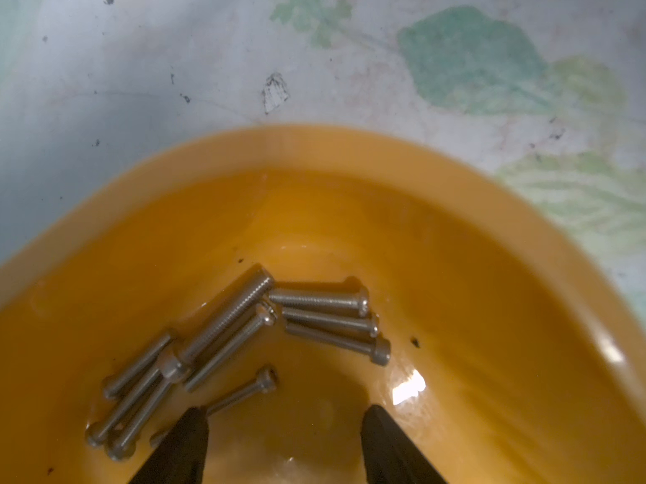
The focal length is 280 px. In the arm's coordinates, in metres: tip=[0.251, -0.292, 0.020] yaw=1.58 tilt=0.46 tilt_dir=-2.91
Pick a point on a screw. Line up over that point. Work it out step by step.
Screw: at (378, 350)
Spot straight below the gripper: (285, 402)
Offset right in the picture ~ 0.031 m
Offset up in the picture ~ 0.020 m
Picture right, in the arm's axes = (cos(yaw), sin(yaw)) = (cos(1.58), sin(1.58)) = (-0.009, 1.000)
Picture up, in the arm's axes = (-sin(yaw), cos(yaw)) = (-1.000, -0.009)
Move = offset right * picture right + offset up * picture up = 0.031 * (-0.009, 1.000) + 0.020 * (-1.000, -0.009) = (-0.020, 0.031) m
Goal = tip + move = (0.251, -0.292) + (-0.020, 0.031) = (0.231, -0.261) m
Distance to move = sqrt((-0.020)**2 + 0.031**2) = 0.037 m
Lined up to begin with (within 0.02 m)? 0.037 >= 0.02, so no
